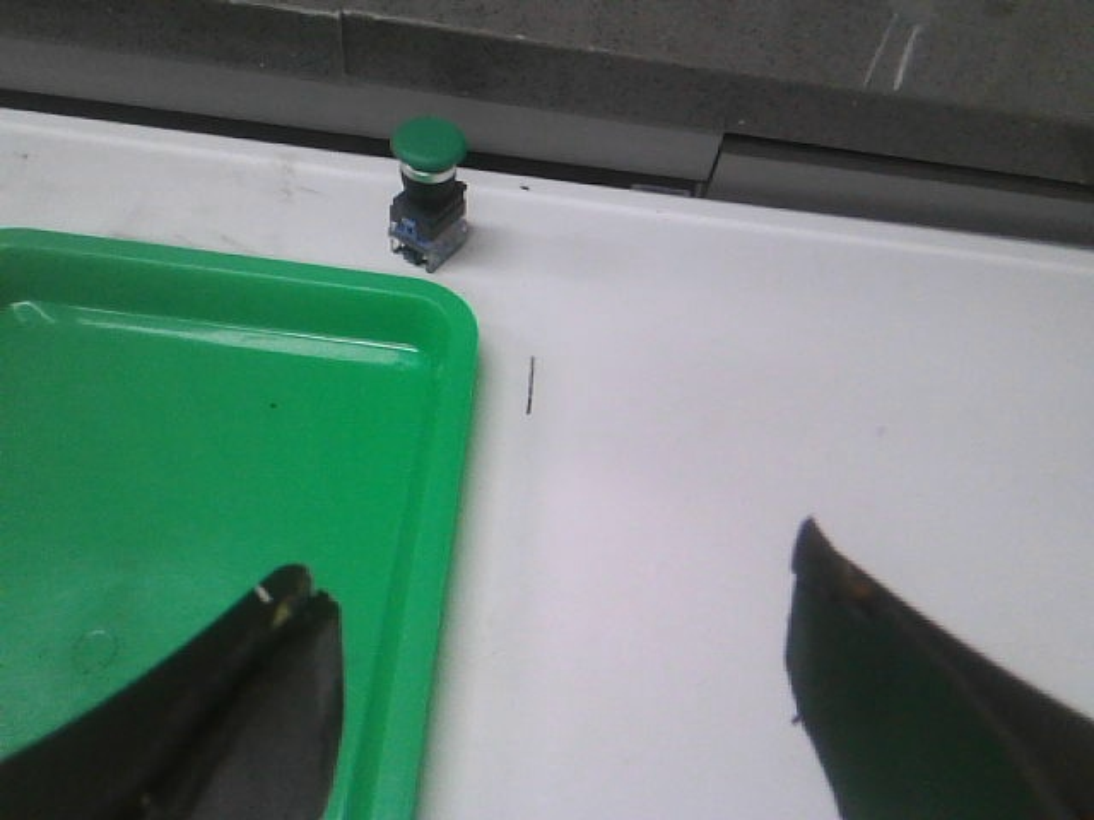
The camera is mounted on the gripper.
### I'm wondering whether the green button at (x=428, y=144) is less wide than 0.08 m. True or false?
true

### At what distance from the camera does the green button at (x=428, y=144) appear?
The z-distance from the camera to the green button at (x=428, y=144) is 0.427 m.

